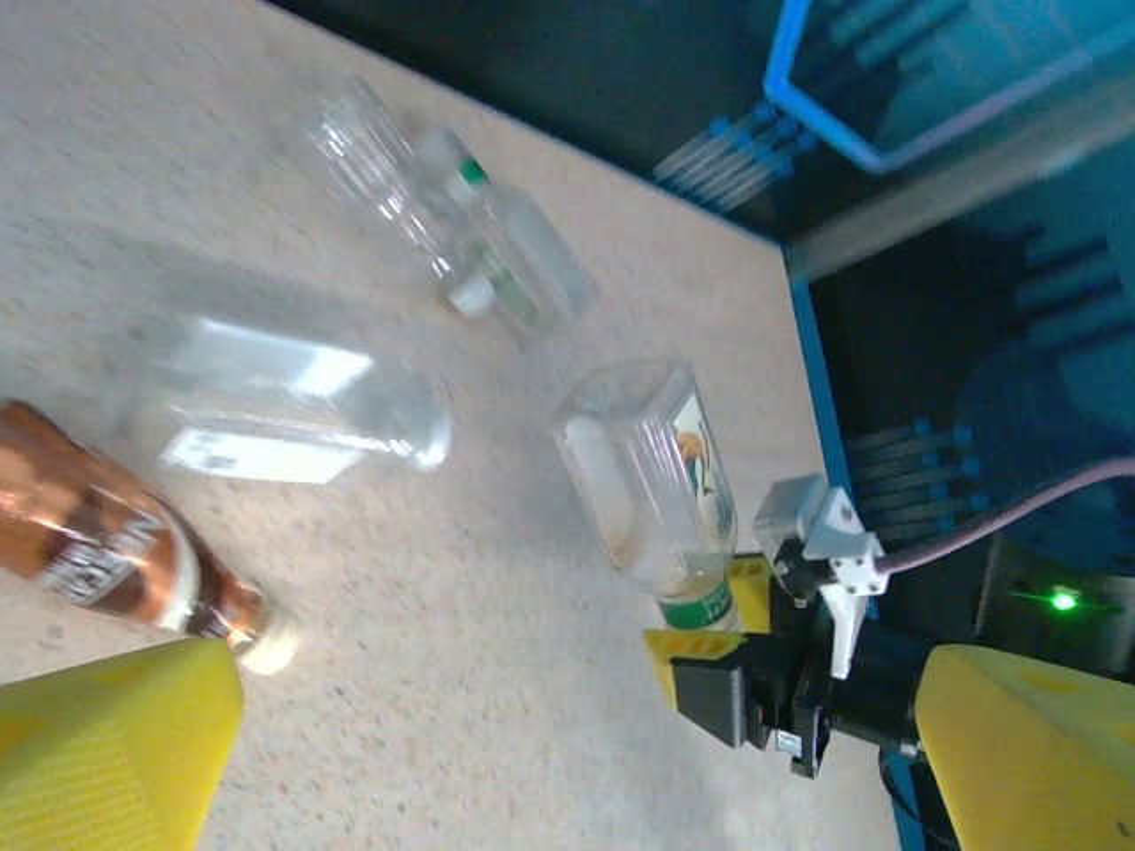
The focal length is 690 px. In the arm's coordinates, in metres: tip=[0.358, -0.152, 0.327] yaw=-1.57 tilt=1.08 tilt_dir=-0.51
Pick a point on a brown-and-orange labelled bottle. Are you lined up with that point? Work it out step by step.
Brown-and-orange labelled bottle: pixel (89, 536)
Going straight down, the gripper lands at: (114, 703)
Error right in the image ≈ -0.034 m
Error up in the image ≈ 0.060 m
Image right, in the arm's axes = (cos(yaw), sin(yaw)) = (cos(-1.57), sin(-1.57)) = (0.001, -1.000)
Image up, in the arm's axes = (-sin(yaw), cos(yaw)) = (1.000, 0.001)
Move = error right · image right + error up · image up = -0.034 · (0.001, -1.000) + 0.060 · (1.000, 0.001) = (0.060, 0.034) m
Target = tip + move = (0.358, -0.152) + (0.060, 0.034) = (0.418, -0.118) m
Distance to move = √(0.060² + 0.034²) = 0.069 m
Lined up (within 0.02 m)? 0.069 ≥ 0.02, so no
